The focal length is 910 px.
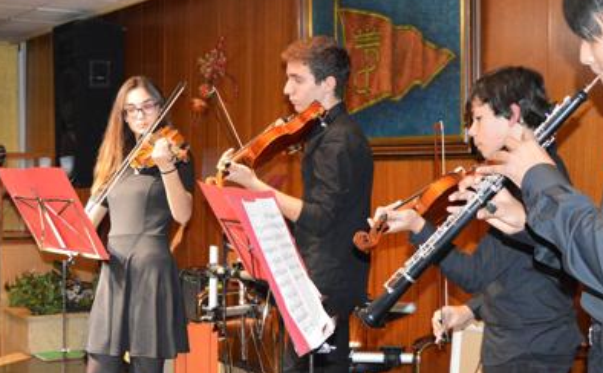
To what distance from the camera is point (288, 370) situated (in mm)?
3076

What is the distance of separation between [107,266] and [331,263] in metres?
0.93

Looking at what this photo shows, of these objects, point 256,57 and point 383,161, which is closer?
point 383,161

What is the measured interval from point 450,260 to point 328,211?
1.88ft

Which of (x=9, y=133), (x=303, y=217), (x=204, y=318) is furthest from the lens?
(x=9, y=133)

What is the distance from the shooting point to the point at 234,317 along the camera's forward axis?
4687mm

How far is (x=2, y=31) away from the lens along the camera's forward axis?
8.84 metres

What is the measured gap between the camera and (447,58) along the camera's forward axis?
441 cm

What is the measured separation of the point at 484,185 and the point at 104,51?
591 cm

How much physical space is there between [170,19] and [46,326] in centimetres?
254

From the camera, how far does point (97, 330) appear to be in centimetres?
343

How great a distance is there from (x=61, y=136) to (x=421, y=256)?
600 centimetres

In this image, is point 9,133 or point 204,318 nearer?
point 204,318

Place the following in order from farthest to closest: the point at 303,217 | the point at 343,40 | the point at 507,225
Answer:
1. the point at 343,40
2. the point at 303,217
3. the point at 507,225

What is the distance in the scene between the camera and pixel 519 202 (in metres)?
2.21

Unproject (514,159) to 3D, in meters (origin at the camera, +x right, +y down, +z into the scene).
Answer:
(0.42, -0.05, 1.80)

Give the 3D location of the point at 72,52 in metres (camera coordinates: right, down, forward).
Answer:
(-1.92, -1.12, 7.61)

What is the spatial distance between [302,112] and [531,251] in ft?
3.60

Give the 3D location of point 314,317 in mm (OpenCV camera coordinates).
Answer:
(32, 321, 2207)

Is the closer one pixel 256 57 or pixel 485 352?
pixel 485 352

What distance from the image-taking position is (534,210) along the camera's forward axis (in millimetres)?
1706

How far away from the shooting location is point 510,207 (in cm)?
218

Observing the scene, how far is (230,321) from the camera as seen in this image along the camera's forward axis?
5171mm
